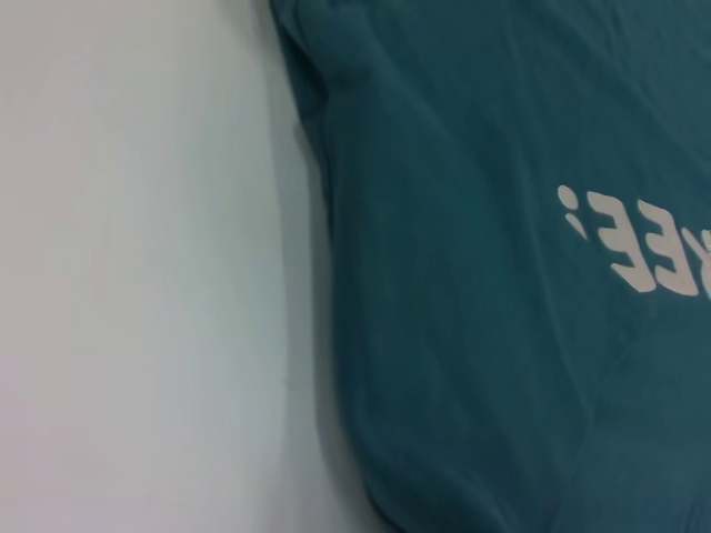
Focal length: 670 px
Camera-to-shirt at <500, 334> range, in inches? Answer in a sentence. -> Its depth is about 10 in.
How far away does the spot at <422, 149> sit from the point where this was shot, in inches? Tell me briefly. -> Approximately 11 in.
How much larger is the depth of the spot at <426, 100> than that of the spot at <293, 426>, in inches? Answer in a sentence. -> My estimate is 4 in.
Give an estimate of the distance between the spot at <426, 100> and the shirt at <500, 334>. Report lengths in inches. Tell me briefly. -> 4 in
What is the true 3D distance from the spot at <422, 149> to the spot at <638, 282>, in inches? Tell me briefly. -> roughly 6 in
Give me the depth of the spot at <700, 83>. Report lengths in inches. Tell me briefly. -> Looks like 19 in.
